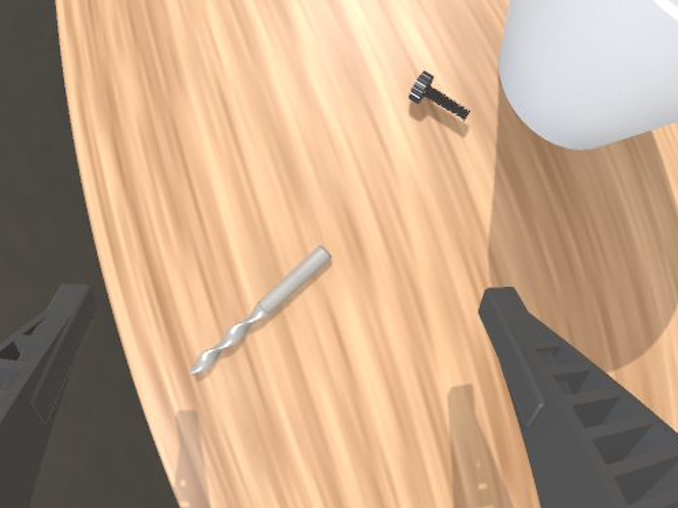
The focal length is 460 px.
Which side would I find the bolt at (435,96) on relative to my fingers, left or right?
Right.
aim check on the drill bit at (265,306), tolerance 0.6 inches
no
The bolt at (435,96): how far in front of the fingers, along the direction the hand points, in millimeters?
Around 75 millimeters forward.
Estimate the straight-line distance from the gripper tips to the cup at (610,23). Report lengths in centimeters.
About 9.3 centimeters from the cup at (610,23).
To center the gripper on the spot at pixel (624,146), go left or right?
For the spot at pixel (624,146), it's right.
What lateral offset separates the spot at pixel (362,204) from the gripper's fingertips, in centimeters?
Something like 2.6 centimeters right.
